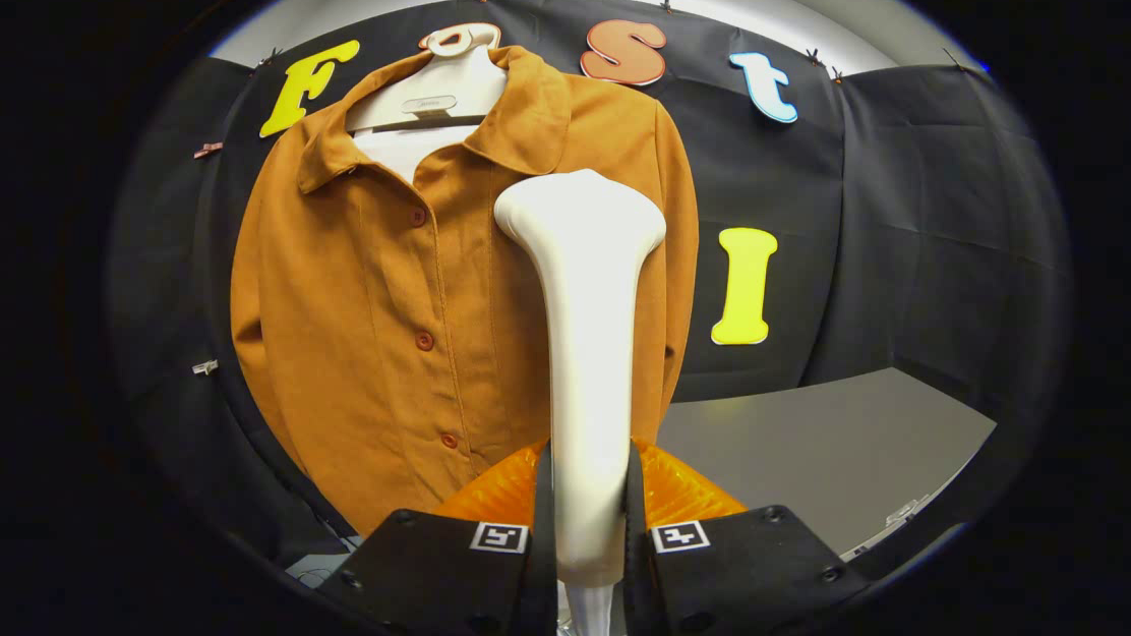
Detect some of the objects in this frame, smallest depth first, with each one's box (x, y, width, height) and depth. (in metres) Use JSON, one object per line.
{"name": "brown button-up shirt", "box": [231, 46, 467, 489], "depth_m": 0.203}
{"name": "blue and white letter", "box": [729, 52, 68, 71], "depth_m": 0.586}
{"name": "yellow letter", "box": [712, 228, 65, 117], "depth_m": 0.697}

